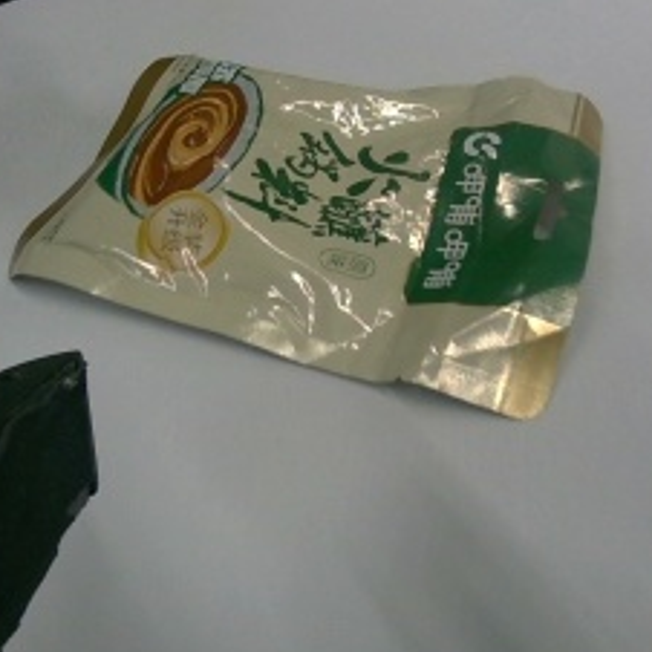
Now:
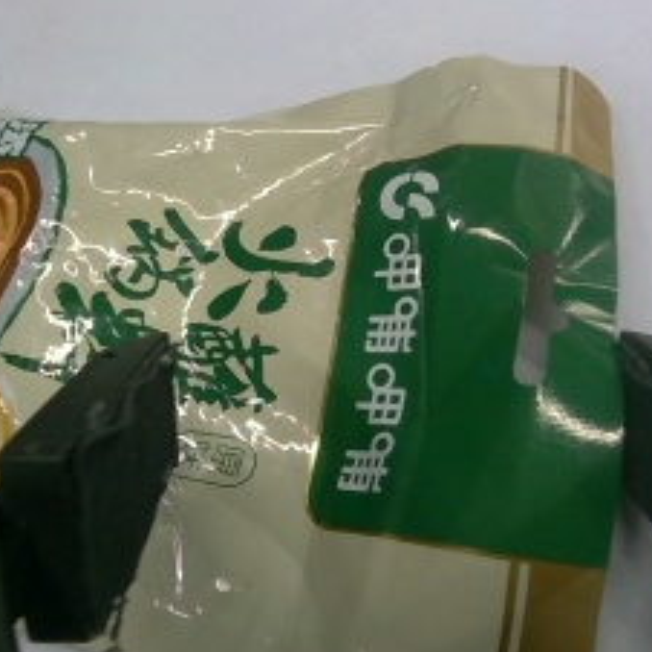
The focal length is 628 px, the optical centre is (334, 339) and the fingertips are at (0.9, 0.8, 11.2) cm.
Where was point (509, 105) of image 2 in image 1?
[545, 106]
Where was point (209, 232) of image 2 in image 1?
[350, 148]
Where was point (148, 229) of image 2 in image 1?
[312, 139]
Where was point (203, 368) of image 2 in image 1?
[343, 220]
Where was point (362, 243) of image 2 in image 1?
[450, 166]
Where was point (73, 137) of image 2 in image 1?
[264, 78]
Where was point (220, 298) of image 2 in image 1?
[356, 185]
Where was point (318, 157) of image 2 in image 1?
[425, 117]
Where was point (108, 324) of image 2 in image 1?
[286, 187]
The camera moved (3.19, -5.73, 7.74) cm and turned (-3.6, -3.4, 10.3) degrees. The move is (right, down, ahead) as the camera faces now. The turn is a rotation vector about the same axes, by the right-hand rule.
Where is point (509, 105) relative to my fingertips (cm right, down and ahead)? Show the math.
Match in image 1: (545, 106)
Lens distortion: small
With the camera's turn undone = (545, 106) rotated by (3.6, 3.4, -10.3) degrees = (542, 15)
Shift in y = 15 - 105 = -90 px
Pixels from centre = 15 - 339 = -324 px
Depth = (focal length * move down - pixels from centre * move ahead) / shift = (628 * (-5.73) - (-324) * 7.74) / (-90) = (-3598.44 - (-2507.76)) / (-90) = -1090.68 / (-90) = 12.1 cm
Right of the camera = (x - centre x) * depth / focal length = (509 - 334) * 12.1 / 628 = 3.4 cm
Down from the camera = (y - centre y) * depth / focal length = (105 - 339) * 12.1 / 628 = -4.5 cm
Offset = (right, down, depth) - fingertips = (3.4, -4.5, 12.1) - (0.9, 0.8, 11.2) = (2.5, -5.3, 0.9) cm
Is that point where the fingertips would close? no
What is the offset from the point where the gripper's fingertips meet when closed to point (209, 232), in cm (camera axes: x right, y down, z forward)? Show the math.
Match in image 1: (350, 148)
Lens distortion: small
With the camera's turn undone = (350, 148) rotated by (3.6, 3.4, -10.3) degrees = (349, 101)
Shift in x = 349 - 209 = 140 px
Pixels from centre = 349 - 334 = 15 px
Depth = (focal length * move right - pixels from centre * move ahead) / shift = (628 * 3.19 - 15 * 7.74) / 140 = (2003.32 - 116.1) / 140 = 1887.22 / 140 = 13.5 cm
Right of the camera = (x - centre x) * depth / focal length = (209 - 334) * 13.5 / 628 = -2.7 cm
Down from the camera = (y - centre y) * depth / focal length = (232 - 339) * 13.5 / 628 = -2.3 cm
Offset = (right, down, depth) - fingertips = (-2.7, -2.3, 13.5) - (0.9, 0.8, 11.2) = (-3.6, -3.1, 2.3) cm
Is that point where the fingertips would close? no
